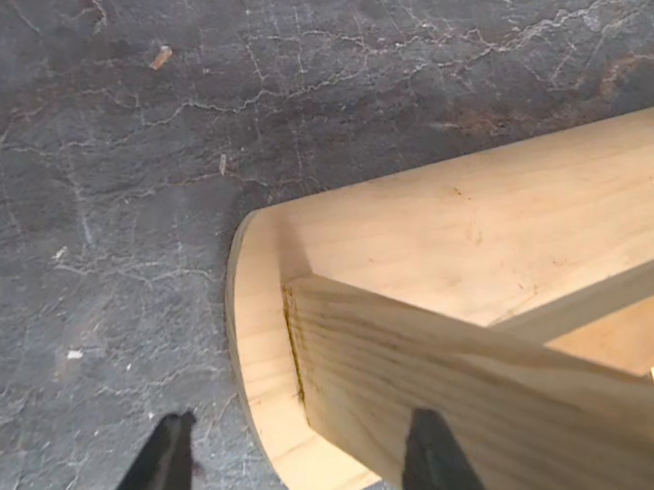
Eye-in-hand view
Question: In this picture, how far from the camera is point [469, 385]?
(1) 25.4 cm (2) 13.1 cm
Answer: 2

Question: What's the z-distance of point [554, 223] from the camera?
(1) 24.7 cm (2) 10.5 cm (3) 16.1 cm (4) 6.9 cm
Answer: 1

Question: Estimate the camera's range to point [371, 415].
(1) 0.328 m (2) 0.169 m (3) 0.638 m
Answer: 2

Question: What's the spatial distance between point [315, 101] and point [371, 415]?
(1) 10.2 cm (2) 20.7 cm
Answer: 1

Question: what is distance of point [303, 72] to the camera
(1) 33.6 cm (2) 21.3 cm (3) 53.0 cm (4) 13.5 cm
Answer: 2

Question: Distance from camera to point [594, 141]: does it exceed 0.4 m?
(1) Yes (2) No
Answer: 2

